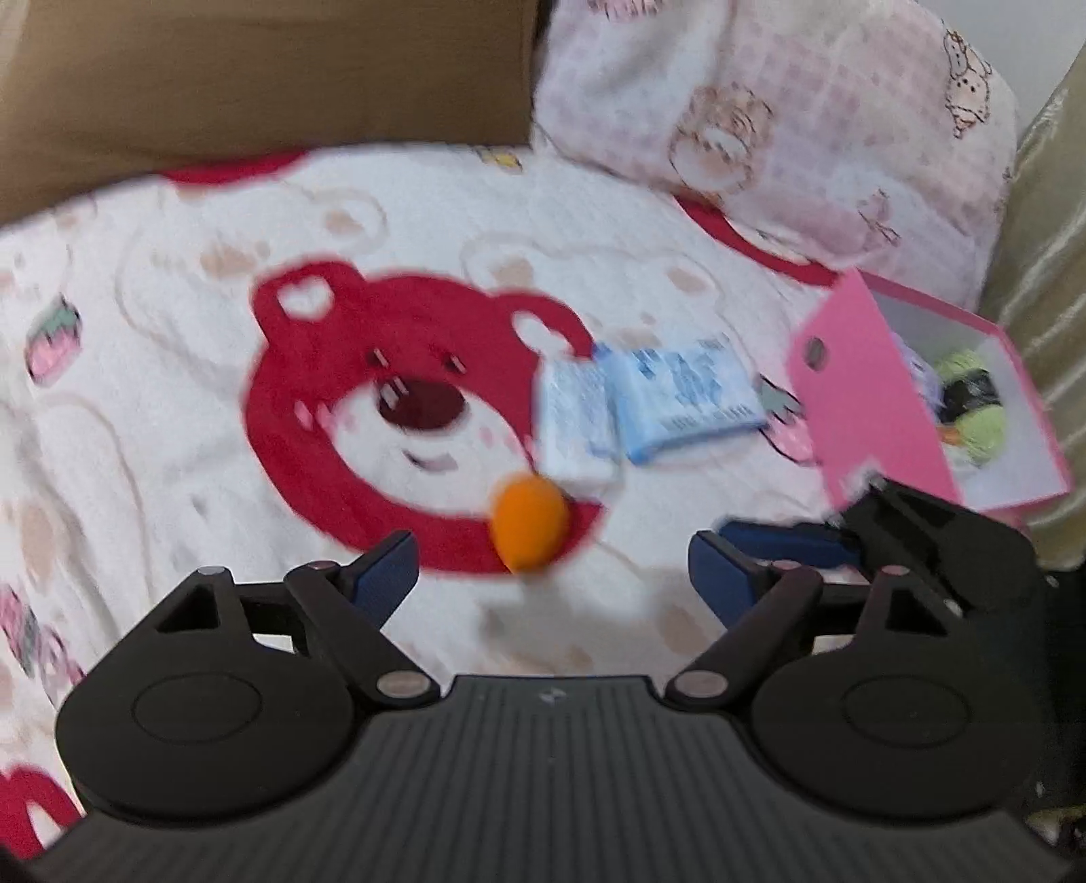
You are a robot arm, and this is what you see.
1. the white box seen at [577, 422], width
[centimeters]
4.8
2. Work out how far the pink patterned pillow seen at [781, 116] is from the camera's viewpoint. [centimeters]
41.1
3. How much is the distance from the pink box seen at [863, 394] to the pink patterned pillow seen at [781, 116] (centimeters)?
30.8
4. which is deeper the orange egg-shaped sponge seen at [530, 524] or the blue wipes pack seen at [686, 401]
blue wipes pack
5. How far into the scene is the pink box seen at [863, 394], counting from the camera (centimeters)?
31.1
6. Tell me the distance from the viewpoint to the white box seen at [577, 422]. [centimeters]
29.9
